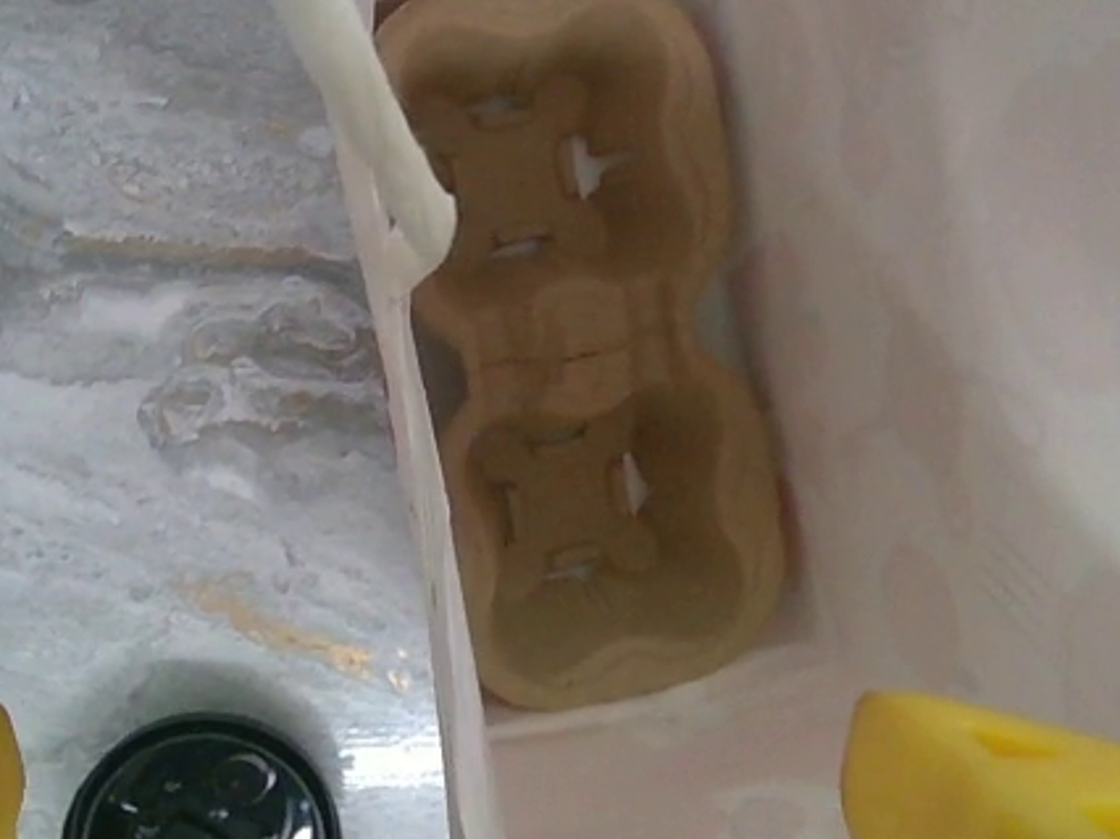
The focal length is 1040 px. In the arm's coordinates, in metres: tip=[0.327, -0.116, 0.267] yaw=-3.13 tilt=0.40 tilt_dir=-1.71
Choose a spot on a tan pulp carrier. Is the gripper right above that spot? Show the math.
Tan pulp carrier: pixel (584, 343)
Going straight down, the gripper lands at: (380, 436)
Offset right in the picture: about 0.058 m
Offset up in the picture: about 0.031 m
Picture right, in the arm's axes = (cos(yaw), sin(yaw)) = (cos(-3.13), sin(-3.13)) = (-1.000, -0.012)
Picture up, in the arm's axes = (-sin(yaw), cos(yaw)) = (0.012, -1.000)
Move = offset right * picture right + offset up * picture up = 0.058 * (-1.000, -0.012) + 0.031 * (0.012, -1.000) = (-0.058, -0.032) m
Target = tip + move = (0.327, -0.116) + (-0.058, -0.032) = (0.269, -0.148) m
Distance to move = sqrt((-0.058)^2 + (-0.032)^2) = 0.066 m
Lined up (within 0.02 m)? 0.066 >= 0.02, so no
